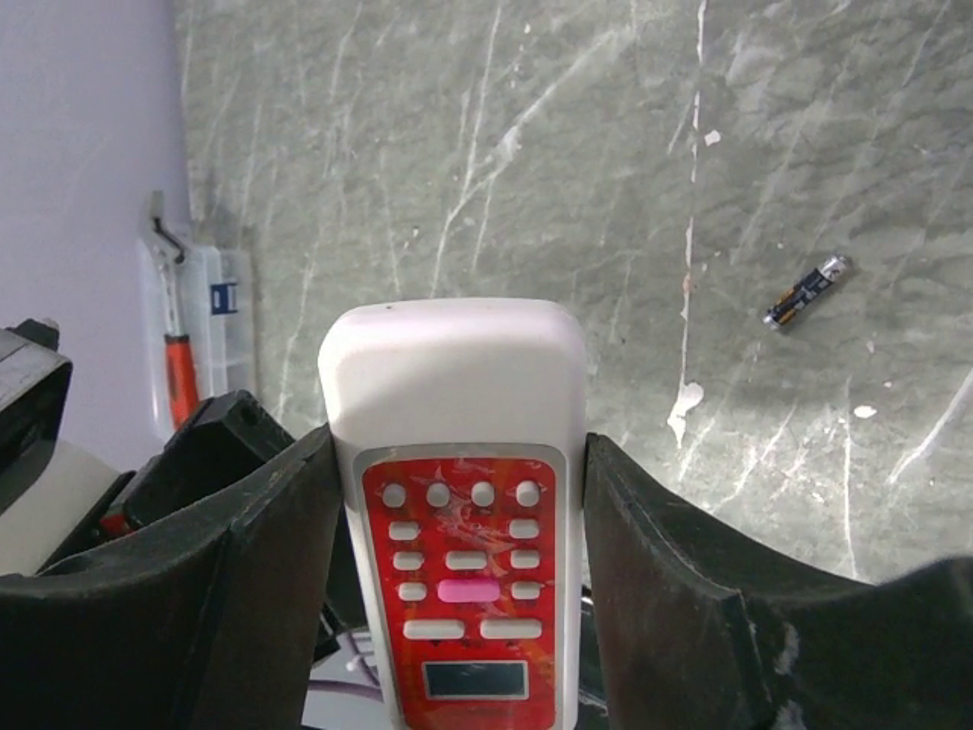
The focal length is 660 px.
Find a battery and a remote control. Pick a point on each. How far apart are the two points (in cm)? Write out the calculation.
Battery: pixel (795, 300), depth ≈ 29.0 cm
Remote control: pixel (450, 373), depth ≈ 13.0 cm
Difference in the image plane ≈ 14.6 cm
Depth difference = 29.0 - 13.0 = 16.0 cm
Straight-line distance = √(difference in the image plane² + depth difference²) = √(14.6² + 16.0²) = 21.7 cm
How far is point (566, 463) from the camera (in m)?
0.139
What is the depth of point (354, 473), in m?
0.141
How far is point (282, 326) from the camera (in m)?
0.564
